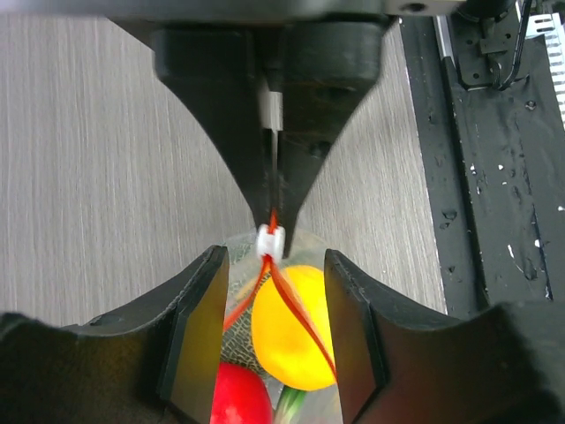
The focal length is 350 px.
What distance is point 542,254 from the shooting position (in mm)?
352

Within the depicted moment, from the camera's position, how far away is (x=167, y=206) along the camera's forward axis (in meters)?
0.404

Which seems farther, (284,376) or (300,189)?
(284,376)

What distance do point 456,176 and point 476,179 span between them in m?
0.020

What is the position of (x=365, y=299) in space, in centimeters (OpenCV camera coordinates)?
(2.1, 2.2, 8.9)

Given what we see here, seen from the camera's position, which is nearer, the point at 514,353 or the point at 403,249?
the point at 514,353

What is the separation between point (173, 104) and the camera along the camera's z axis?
41.9 cm

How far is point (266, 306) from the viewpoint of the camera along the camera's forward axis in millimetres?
217

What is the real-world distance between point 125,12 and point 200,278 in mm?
71

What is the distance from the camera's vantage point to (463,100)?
0.381m

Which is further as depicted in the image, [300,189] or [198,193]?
[198,193]

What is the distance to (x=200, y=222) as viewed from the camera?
1.302 ft

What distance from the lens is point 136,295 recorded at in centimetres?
39.4

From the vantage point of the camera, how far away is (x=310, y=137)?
0.109 meters

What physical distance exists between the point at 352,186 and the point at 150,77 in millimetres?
282

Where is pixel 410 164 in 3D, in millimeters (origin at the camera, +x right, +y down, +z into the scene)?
(139, -54, 380)

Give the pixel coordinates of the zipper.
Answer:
[306,321]

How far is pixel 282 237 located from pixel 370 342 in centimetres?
8.4
